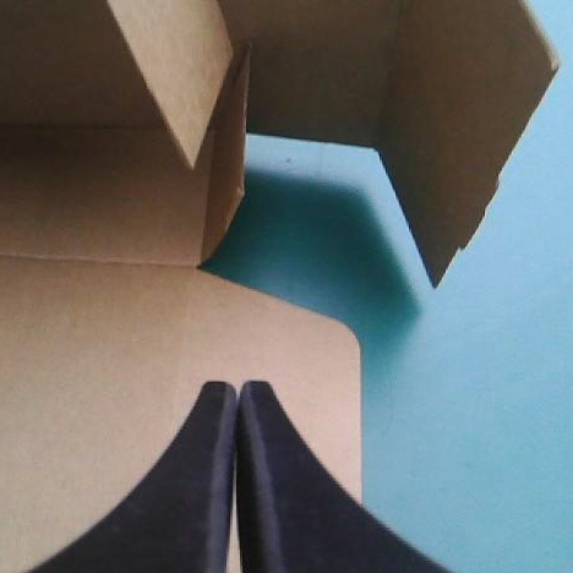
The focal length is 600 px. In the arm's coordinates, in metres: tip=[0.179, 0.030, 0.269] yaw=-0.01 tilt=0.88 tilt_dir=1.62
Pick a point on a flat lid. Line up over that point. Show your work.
Flat lid: at (23, 405)
Where the gripper would land: (252, 532)
Offset right in the picture: about -0.119 m
Offset up in the picture: about 0.058 m
Picture right, in the arm's axes = (cos(yaw), sin(yaw)) = (cos(-0.01), sin(-0.01)) = (1.000, -0.010)
Picture up, in the arm's axes = (-sin(yaw), cos(yaw)) = (0.010, 1.000)
Move = offset right * picture right + offset up * picture up = -0.119 * (1.000, -0.010) + 0.058 * (0.010, 1.000) = (-0.118, 0.059) m
New position = tip + move = (0.179, 0.030) + (-0.118, 0.059) = (0.061, 0.089) m
Length of the move = sqrt((-0.118)^2 + 0.059^2) = 0.132 m
Lined up before moving (within 0.02 m)? 0.132 >= 0.02, so no
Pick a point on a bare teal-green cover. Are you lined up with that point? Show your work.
Bare teal-green cover: at (524, 405)
Where the gripper would land: (252, 532)
Offset right in the picture: about 0.138 m
Offset up in the picture: about 0.061 m
Picture right, in the arm's axes = (cos(yaw), sin(yaw)) = (cos(-0.01), sin(-0.01)) = (1.000, -0.010)
Picture up, in the arm's axes = (-sin(yaw), cos(yaw)) = (0.010, 1.000)
Move = offset right * picture right + offset up * picture up = 0.138 * (1.000, -0.010) + 0.061 * (0.010, 1.000) = (0.139, 0.060) m
New position = tip + move = (0.179, 0.030) + (0.139, 0.060) = (0.318, 0.090) m
Length of the move = sqrt(0.139^2 + 0.060^2) = 0.151 m
Lined up (within 0.02 m)? 0.151 >= 0.02, so no
